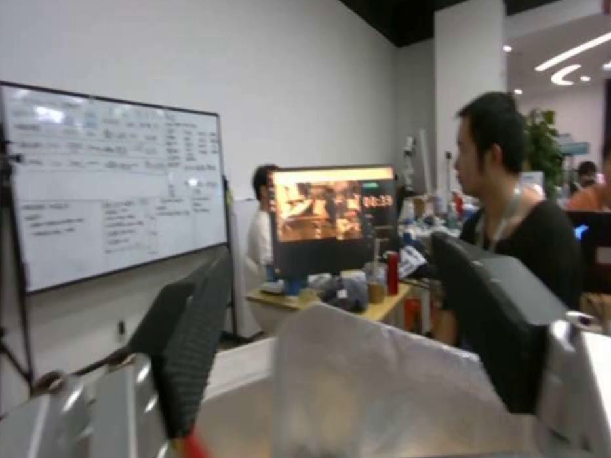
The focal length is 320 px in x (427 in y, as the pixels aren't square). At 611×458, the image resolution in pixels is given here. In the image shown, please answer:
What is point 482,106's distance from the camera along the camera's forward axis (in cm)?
100.2

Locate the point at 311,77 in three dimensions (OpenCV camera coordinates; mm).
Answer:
(64, -1405, 3985)

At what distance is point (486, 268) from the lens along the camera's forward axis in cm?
10.7

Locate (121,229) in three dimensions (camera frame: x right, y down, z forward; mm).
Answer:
(-1253, 1, 2153)

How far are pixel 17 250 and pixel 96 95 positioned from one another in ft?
2.723

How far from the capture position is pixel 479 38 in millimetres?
4820

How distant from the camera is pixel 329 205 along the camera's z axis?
1.410 meters

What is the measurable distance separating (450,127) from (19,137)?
17.107 ft

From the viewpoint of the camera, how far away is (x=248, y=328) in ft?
10.419

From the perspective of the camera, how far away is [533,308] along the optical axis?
90 mm

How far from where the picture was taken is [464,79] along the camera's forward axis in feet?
16.272

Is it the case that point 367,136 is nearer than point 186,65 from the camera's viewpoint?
No

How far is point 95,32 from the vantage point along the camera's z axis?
6.871 ft

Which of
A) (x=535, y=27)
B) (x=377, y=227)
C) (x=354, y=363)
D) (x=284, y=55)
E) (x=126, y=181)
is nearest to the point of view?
(x=354, y=363)

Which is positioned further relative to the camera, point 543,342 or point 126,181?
point 126,181

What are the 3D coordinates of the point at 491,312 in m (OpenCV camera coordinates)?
(0.058, 0.020, 0.100)

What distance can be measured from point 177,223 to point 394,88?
4.709 meters

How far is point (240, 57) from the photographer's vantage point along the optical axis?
3.090m

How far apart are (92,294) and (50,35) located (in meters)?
1.259

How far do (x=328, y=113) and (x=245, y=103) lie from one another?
4.840ft

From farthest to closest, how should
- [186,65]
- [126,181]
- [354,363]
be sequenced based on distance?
[186,65], [126,181], [354,363]

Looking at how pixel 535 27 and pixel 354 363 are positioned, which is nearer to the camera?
pixel 354 363

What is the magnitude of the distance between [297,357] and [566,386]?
33.5 centimetres
